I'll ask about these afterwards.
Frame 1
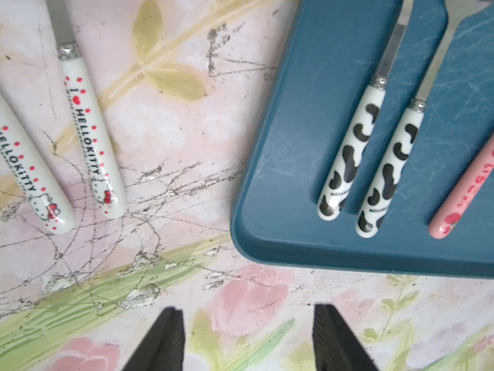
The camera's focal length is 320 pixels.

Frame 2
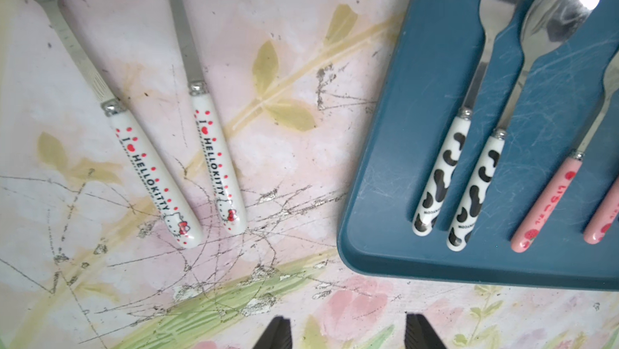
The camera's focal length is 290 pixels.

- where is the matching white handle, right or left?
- Left.
